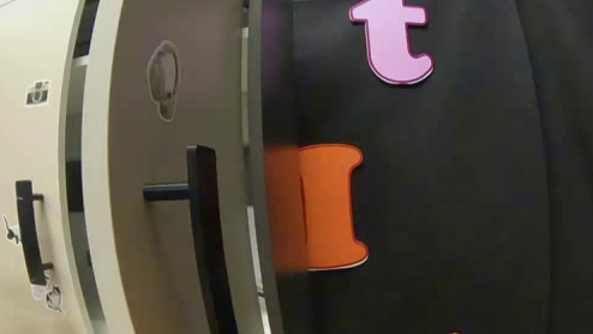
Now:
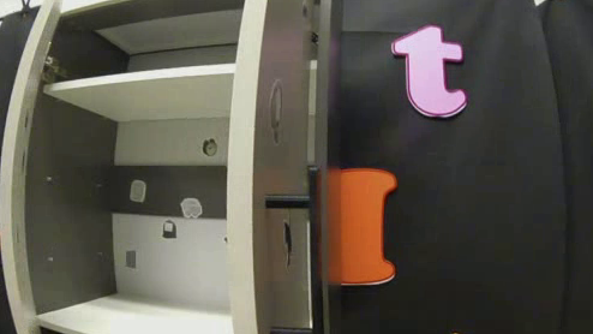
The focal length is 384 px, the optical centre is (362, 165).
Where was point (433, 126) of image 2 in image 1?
[399, 95]
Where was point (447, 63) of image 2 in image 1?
[410, 27]
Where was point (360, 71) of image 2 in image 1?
[316, 41]
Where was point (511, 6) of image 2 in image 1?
out of view
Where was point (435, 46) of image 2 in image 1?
[396, 10]
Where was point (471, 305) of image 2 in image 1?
[452, 287]
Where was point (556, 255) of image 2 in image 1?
[540, 227]
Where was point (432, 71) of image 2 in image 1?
[394, 37]
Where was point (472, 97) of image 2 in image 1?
[439, 62]
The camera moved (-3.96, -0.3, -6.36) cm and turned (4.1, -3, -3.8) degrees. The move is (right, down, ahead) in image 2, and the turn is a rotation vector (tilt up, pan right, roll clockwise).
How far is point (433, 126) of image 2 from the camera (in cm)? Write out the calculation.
Match in image 1: (399, 95)
Lens distortion: too large to triangulate
Depth by eye ≈ 100.9 cm
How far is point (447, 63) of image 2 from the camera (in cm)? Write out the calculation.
Match in image 1: (410, 27)
Lens distortion: too large to triangulate
Depth by eye ≈ 105.9 cm
